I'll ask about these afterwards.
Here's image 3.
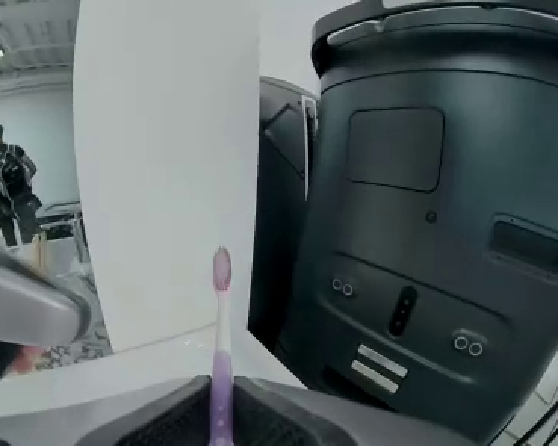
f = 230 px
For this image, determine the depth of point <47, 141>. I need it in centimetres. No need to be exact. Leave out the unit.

217

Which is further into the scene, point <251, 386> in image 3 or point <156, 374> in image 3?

point <156, 374> in image 3

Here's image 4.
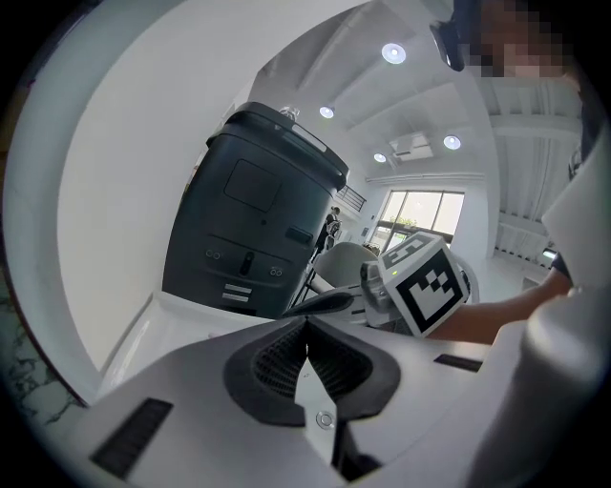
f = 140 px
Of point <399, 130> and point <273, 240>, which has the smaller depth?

point <273, 240>

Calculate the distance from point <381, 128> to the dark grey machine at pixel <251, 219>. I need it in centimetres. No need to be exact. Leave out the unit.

622

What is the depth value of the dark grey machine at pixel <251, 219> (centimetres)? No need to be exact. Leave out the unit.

44

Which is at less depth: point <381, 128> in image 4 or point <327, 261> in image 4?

point <327, 261> in image 4

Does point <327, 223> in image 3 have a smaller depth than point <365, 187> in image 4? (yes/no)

Yes

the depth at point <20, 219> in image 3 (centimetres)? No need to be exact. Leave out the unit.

136

